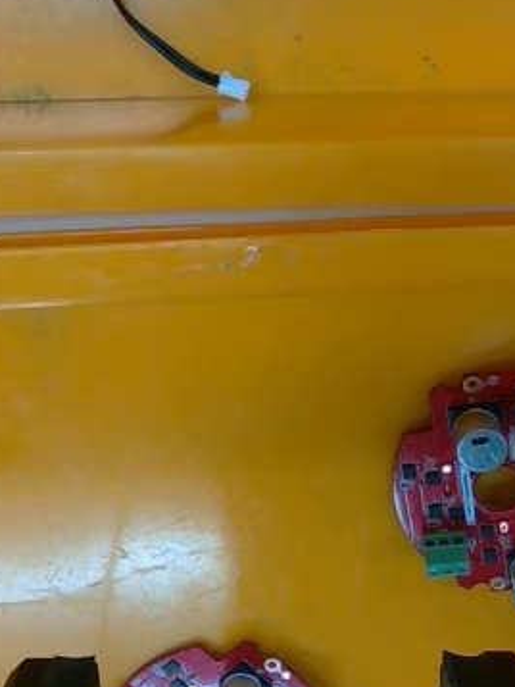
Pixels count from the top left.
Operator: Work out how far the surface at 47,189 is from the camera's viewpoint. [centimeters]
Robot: 16.4 cm
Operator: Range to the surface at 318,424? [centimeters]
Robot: 26.2 cm
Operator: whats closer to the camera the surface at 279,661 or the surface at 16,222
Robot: the surface at 16,222
